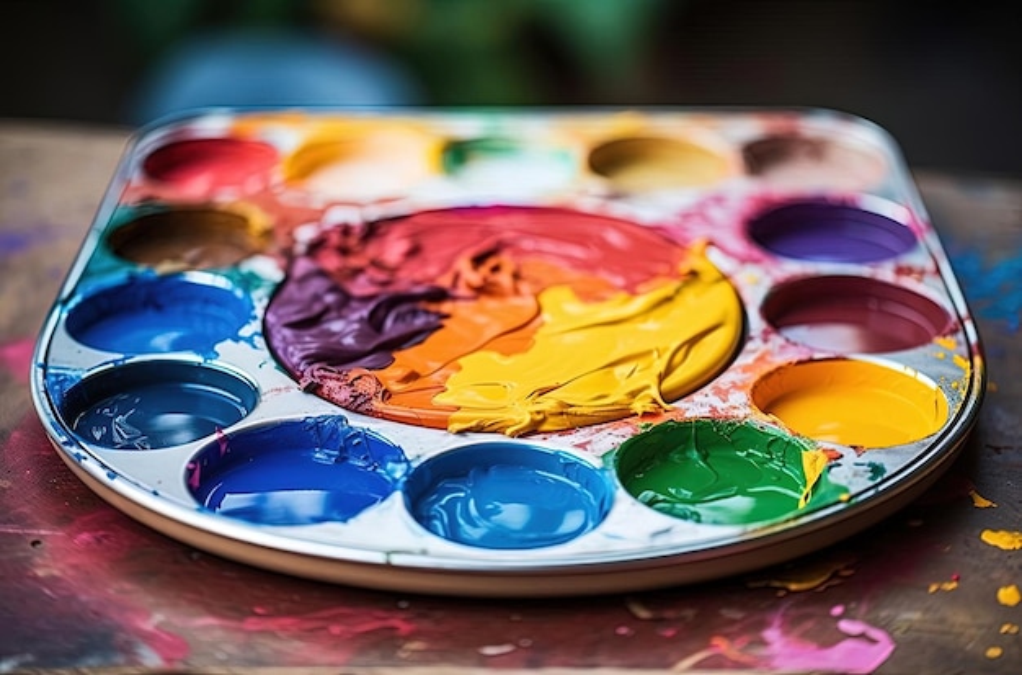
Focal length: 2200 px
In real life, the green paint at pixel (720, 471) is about 50 millimetres long.
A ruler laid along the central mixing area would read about 108 millimetres.
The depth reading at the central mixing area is 501 millimetres.
